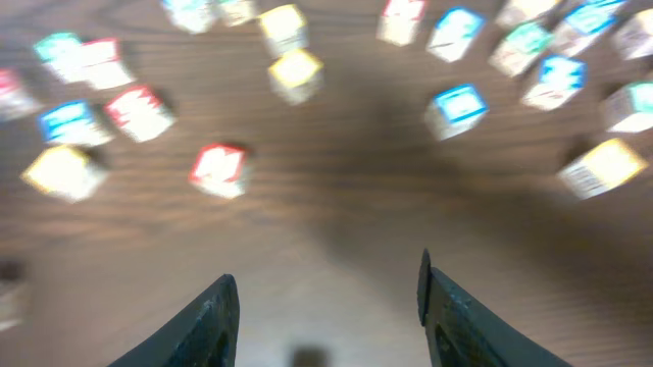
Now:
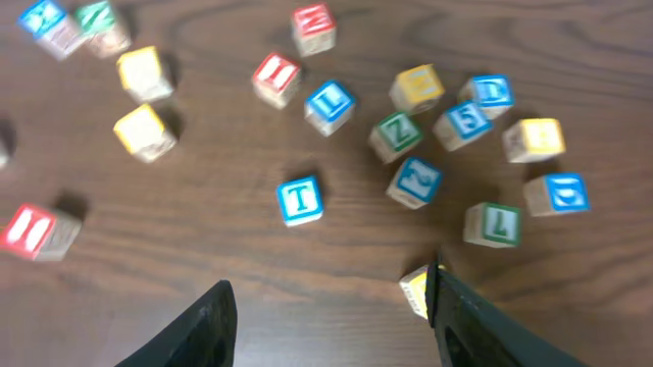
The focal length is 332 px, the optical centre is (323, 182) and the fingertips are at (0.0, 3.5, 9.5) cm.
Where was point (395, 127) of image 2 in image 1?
[521, 37]
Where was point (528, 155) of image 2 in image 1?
[648, 44]
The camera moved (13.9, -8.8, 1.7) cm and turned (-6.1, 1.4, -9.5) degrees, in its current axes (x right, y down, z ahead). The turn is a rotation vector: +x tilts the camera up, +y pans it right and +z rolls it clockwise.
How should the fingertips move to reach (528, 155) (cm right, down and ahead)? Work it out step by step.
Same point in image 1: (648, 44)
Lens distortion: small
With the camera's turn undone = (648, 44) rotated by (6.1, -1.4, 9.5) degrees = (667, 62)
Disparity in x = 667 - 528 = 139 px
Pixels from centre = 667 - 323 = 344 px
Depth = (focal length * move right - pixels from centre * move ahead) / disparity = (332 * 13.9 - 344 * 1.7) / 139 = (4614.8 - 584.8) / 139 = 4030 / 139 = 29.0 cm
Right of the camera: about 18.1 cm
Down from the camera: about -2.3 cm
From the fingertips = (right, down, depth) - fingertips = (18.1, -2.3, 29.0) - (0.0, 3.5, 9.5) = (18.1, -5.8, 19.5) cm
Between the fingers? no
